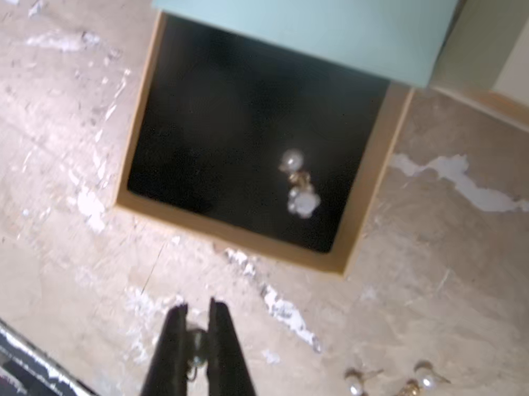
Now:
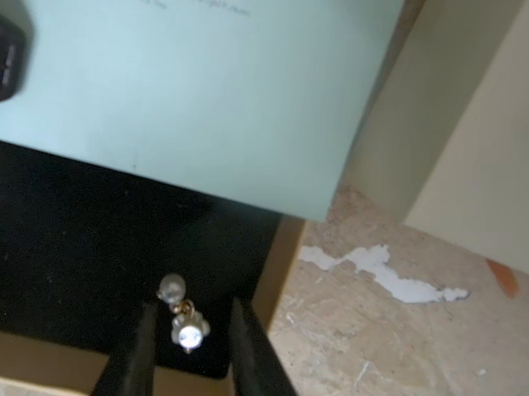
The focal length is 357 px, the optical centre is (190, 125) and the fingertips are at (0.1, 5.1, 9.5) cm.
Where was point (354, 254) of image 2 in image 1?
[436, 162]
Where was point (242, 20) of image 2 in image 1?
out of view
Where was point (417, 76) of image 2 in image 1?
out of view
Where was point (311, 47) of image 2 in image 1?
out of view
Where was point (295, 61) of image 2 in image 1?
out of view
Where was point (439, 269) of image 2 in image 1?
[514, 180]
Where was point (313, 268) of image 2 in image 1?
[399, 174]
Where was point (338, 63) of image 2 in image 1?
out of view
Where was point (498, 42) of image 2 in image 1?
out of view
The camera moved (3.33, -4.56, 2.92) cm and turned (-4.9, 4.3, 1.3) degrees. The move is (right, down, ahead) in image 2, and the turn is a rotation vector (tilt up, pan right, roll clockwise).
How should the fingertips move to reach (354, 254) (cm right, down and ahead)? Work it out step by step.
In image 1: (436, 162)
Lens distortion: small
With the camera's turn undone = (436, 162) rotated by (4.9, -4.3, -1.3) degrees = (398, 125)
Disparity in y = 125 − 254 = -129 px
Pixels from centre = 125 − 125 = 0 px
Depth = (focal length × move down − pixels from centre × move ahead) ÷ disparity = (357 × (-4.56) − 0 × 2.92) ÷ (-129) = (-1627.92 − 0) ÷ (-129) = -1627.92 ÷ (-129) = 12.6 cm
Right of the camera ≈ 5.8 cm
Down from the camera ≈ 4.3 cm
Offset = (right, down, depth) − fingertips = (5.8, 4.3, 12.6) − (0.1, 5.1, 9.5) = (5.7, -0.8, 3.1) cm
Between the fingers? no
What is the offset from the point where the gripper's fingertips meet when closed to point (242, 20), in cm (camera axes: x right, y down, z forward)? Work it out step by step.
In image 1: out of view, so can't triangulate
Depth ≈ 7.8 cm
Right of the camera ≈ 1.1 cm
Down from the camera ≈ -2.1 cm
Offset = (right, down, depth) − fingertips = (1.1, -2.1, 7.8) − (0.1, 5.1, 9.5) = (1.0, -7.2, -1.7) cm
Between the fingers? no
